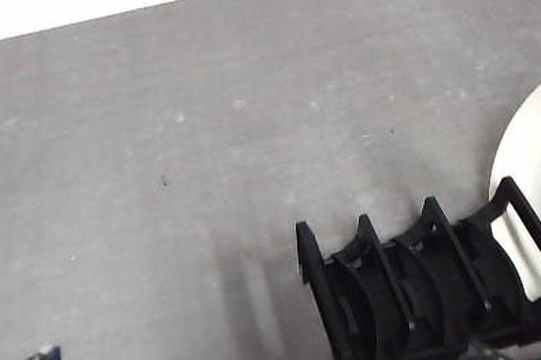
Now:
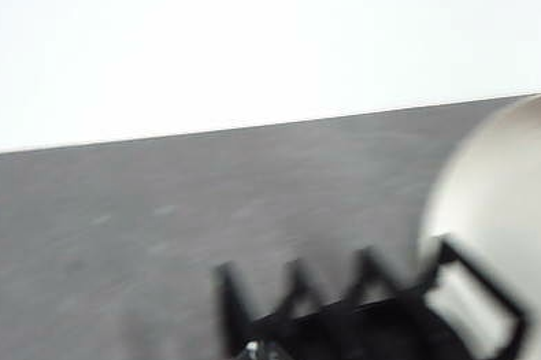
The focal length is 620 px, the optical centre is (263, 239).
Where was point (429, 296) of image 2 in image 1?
[492, 225]
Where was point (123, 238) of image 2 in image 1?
[204, 143]
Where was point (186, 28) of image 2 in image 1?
out of view
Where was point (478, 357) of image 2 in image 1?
[527, 294]
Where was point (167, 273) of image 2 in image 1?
[247, 186]
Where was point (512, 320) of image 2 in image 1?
out of view
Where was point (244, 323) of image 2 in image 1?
[320, 289]
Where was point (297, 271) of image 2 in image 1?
[367, 228]
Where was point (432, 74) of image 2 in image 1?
out of view
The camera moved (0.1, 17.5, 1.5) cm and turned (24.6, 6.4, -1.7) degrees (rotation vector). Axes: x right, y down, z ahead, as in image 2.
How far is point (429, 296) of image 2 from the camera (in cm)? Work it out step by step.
Match in image 1: (492, 225)
Lens distortion: small
With the camera's turn undone = (492, 225) rotated by (-24.6, -6.4, 1.7) degrees = (428, 508)
Parallax in y = 508 − 296 = 212 px
Pixels from centre = 508 − 239 = 269 px
Depth = (focal length × move down − pixels from centre × move ahead) / parallax = (620 × 17.5 − 269 × 1.5) / 212 = (10850 − 403.5) / 212 = 10446.5 / 212 = 49.3 cm
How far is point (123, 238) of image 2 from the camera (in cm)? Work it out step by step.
Match in image 1: (204, 143)
Lens distortion: small
With the camera's turn undone = (204, 143) rotated by (-24.6, -6.4, 1.7) degrees = (128, 412)
Parallax in y = 412 − 238 = 174 px
Pixels from centre = 412 − 239 = 173 px
Depth = (focal length × move down − pixels from centre × move ahead) / parallax = (620 × 17.5 − 173 × 1.5) / 174 = (10850 − 259.5) / 174 = 10590.5 / 174 = 60.9 cm
